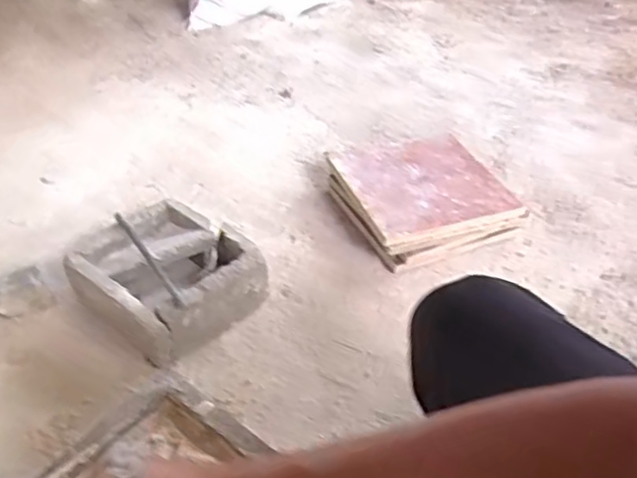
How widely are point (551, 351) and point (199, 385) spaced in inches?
19.36

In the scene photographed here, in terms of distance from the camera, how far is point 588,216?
3.596ft

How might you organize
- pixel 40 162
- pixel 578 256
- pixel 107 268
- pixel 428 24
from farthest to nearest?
pixel 428 24
pixel 40 162
pixel 578 256
pixel 107 268

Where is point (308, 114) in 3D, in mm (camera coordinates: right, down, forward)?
(-20, -256, 1304)

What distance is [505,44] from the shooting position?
1.570 metres

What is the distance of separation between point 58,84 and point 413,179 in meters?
0.808

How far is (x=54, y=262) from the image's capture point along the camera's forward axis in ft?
3.232

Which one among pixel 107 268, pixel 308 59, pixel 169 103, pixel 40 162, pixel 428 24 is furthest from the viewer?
pixel 428 24

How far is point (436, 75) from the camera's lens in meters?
1.430

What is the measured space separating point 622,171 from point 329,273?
606 millimetres

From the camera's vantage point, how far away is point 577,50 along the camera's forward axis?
1569 mm

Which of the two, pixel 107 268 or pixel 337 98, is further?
pixel 337 98

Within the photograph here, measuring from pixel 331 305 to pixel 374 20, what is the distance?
0.945 meters

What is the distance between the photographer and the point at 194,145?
1184 mm

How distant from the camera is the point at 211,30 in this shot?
5.052 feet

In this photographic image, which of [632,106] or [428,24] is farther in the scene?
[428,24]

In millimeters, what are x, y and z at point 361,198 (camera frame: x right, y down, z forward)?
(68, -65, 1014)

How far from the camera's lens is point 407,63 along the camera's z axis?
4.753 feet

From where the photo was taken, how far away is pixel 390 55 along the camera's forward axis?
1.481m

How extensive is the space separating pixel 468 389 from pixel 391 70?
1062 millimetres

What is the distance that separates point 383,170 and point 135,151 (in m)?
0.462

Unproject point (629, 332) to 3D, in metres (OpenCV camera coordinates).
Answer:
(0.443, 0.133, 0.905)
